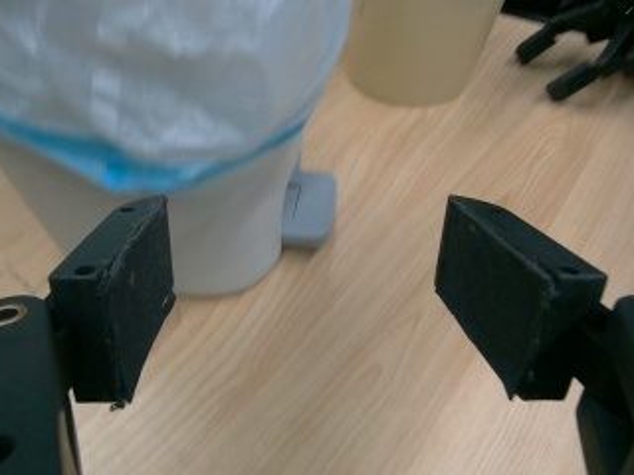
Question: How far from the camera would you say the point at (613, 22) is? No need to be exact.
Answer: Roughly 18 inches from the viewpoint.

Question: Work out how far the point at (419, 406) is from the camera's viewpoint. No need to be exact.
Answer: About 10 inches.

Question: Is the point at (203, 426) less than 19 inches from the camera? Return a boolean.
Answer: True

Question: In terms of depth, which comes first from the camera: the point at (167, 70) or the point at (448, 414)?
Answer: It's the point at (167, 70).

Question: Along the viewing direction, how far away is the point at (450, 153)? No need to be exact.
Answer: Roughly 16 inches from the viewpoint.

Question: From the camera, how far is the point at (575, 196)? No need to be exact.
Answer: Looks like 15 inches.

